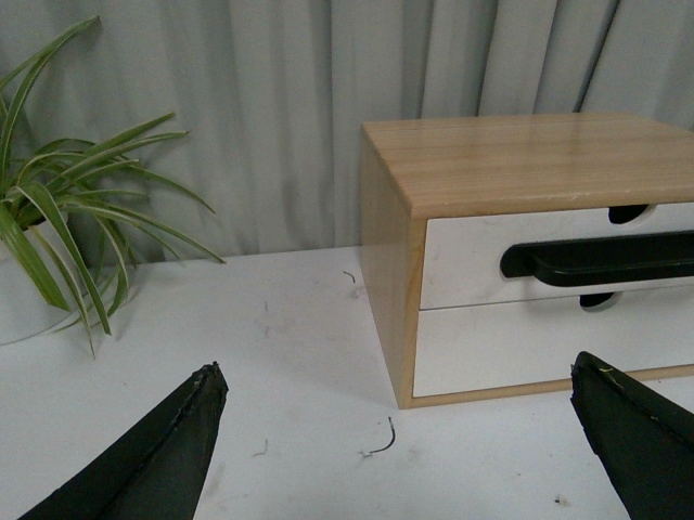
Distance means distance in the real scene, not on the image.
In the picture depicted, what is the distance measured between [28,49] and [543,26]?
595 mm

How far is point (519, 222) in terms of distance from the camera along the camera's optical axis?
30.9 cm

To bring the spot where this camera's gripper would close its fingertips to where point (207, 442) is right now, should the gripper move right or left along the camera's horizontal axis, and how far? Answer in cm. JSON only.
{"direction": "left", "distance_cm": 3.8}

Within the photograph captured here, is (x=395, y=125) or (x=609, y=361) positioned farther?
(x=395, y=125)

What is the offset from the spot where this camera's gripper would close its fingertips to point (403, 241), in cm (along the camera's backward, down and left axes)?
(-22.3, -4.0, -3.4)

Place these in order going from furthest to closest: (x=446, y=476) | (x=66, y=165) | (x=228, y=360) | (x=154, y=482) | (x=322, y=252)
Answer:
1. (x=322, y=252)
2. (x=66, y=165)
3. (x=228, y=360)
4. (x=446, y=476)
5. (x=154, y=482)

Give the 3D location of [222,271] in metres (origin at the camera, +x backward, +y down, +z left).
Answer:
(-0.626, 0.007, 0.179)

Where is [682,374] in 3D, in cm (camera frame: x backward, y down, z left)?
(-42.9, 10.8, -33.6)

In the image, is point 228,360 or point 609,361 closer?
point 609,361

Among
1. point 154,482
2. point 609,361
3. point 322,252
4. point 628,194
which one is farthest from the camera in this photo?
point 322,252

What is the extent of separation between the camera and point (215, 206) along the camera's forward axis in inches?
24.17

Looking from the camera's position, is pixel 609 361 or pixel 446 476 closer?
pixel 446 476

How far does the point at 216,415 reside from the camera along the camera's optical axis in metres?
0.096

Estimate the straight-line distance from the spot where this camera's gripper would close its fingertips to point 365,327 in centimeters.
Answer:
41.4

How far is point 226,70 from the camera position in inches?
20.53

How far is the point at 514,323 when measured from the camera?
36.0cm

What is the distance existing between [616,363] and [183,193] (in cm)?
54.8

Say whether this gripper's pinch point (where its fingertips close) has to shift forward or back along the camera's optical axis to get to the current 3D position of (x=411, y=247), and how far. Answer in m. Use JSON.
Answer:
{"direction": "forward", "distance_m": 0.210}

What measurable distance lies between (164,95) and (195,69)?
5.0cm

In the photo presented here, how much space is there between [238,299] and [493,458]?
1.171 ft

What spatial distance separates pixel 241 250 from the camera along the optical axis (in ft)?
2.172

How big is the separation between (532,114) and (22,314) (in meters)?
0.681

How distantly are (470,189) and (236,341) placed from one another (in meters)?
0.315

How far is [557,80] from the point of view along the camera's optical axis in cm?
56.1

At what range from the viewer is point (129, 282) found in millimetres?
605

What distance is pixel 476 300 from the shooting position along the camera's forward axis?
342 mm

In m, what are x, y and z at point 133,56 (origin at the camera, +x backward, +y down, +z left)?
(-0.493, -0.241, 0.245)
